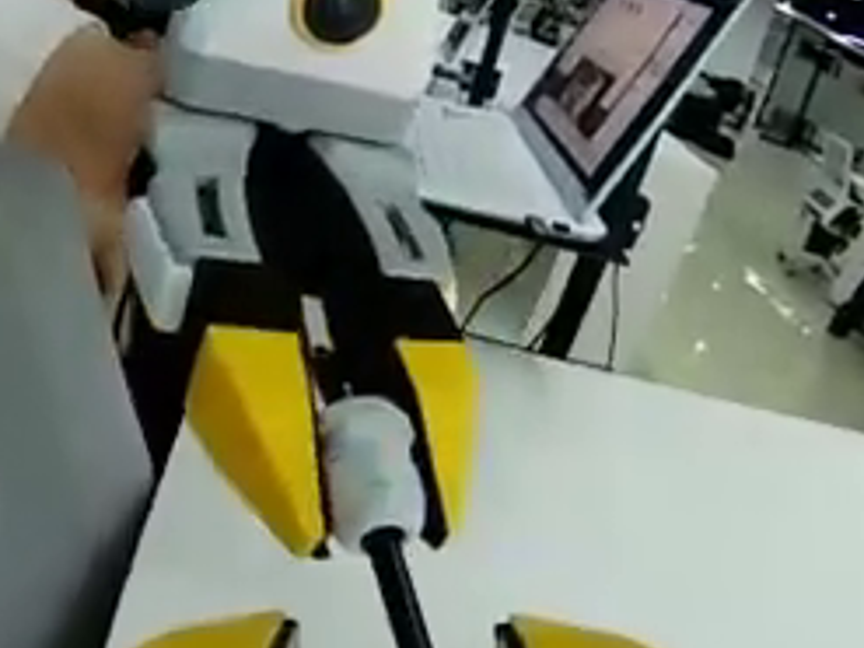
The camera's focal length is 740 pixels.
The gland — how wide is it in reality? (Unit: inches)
0.8 in

